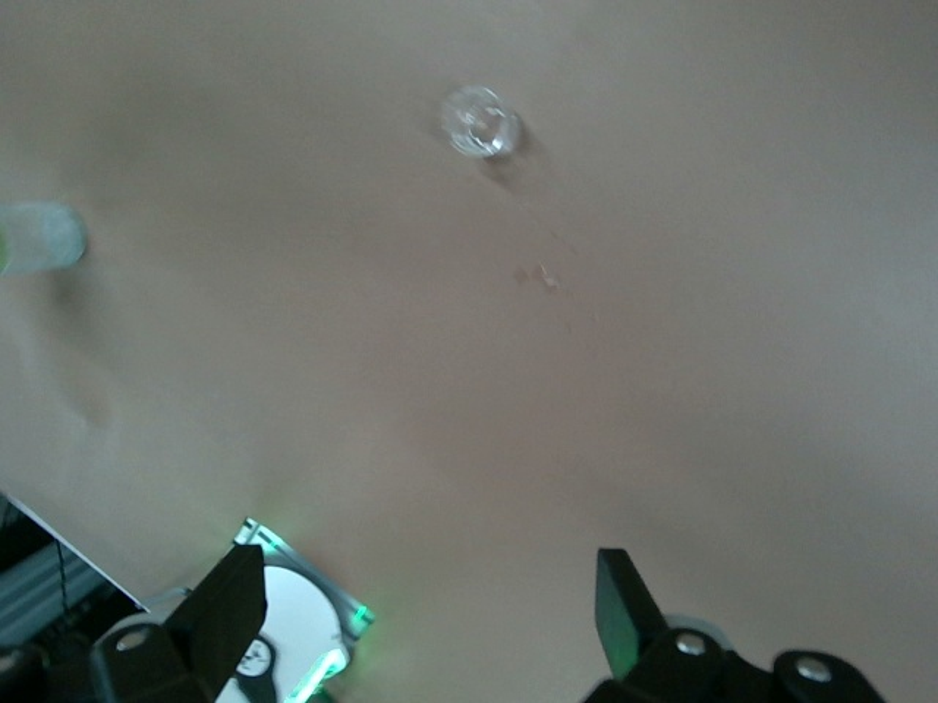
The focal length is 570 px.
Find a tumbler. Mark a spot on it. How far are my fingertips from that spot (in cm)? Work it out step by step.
Where the fingertips would meet: pixel (435, 560), depth ≈ 16.4 cm
Tumbler: pixel (478, 122), depth ≈ 47.6 cm
Forward = object depth − fingertip depth = 47.6 − 16.4 = 31.2 cm
Right of the fingertips ≈ 1.6 cm
Down from the fingertips ≈ -25.5 cm
Total distance = √(forward² + right² + down²) = √(31.2² + 1.6² + (-25.5)²) = 40.3 cm
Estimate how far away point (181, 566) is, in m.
0.739
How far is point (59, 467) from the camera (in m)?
0.755
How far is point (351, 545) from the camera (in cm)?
64.4
